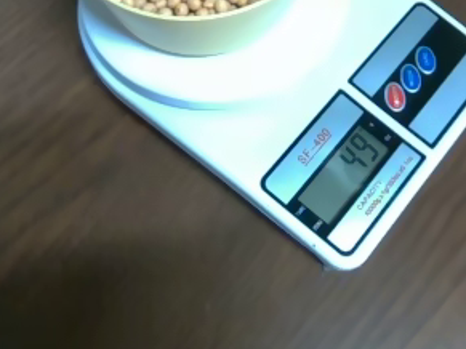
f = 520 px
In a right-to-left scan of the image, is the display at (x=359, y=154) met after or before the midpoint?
before
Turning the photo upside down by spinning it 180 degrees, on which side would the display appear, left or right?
left
